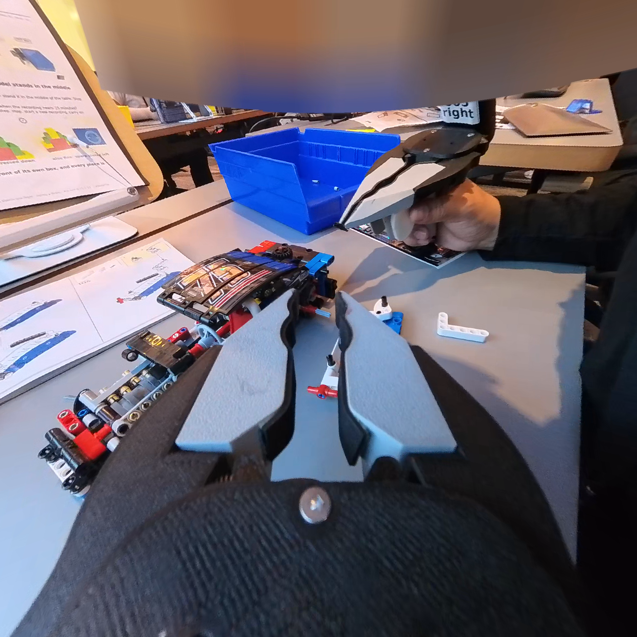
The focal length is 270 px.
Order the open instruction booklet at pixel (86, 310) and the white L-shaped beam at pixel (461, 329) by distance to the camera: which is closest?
white L-shaped beam

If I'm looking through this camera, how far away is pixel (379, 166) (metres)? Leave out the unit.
0.270

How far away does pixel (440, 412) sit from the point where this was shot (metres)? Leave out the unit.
0.071

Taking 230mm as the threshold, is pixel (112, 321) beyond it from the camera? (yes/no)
yes

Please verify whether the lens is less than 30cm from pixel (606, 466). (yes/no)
yes

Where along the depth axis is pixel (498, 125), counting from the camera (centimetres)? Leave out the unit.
52.4

